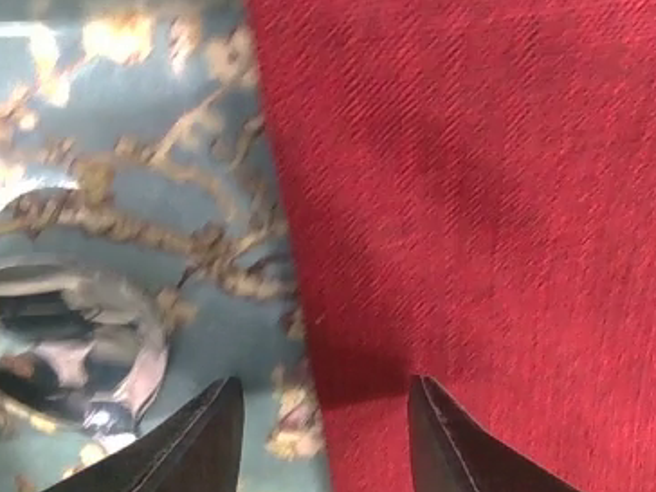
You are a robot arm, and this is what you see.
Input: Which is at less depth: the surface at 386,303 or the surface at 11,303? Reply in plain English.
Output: The surface at 11,303 is closer.
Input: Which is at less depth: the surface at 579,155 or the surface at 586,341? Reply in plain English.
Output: The surface at 579,155 is closer.
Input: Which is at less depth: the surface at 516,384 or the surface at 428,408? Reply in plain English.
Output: The surface at 428,408 is closer.
